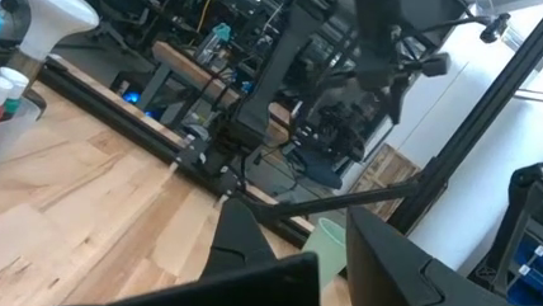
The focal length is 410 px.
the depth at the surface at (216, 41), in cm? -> Looks like 212.5 cm.
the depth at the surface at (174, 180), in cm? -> Looks like 72.4 cm.
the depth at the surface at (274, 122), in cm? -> Looks like 199.6 cm.
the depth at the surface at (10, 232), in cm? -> Looks like 40.5 cm.
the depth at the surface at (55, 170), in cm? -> Looks like 53.4 cm.
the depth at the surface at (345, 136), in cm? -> Looks like 211.0 cm.
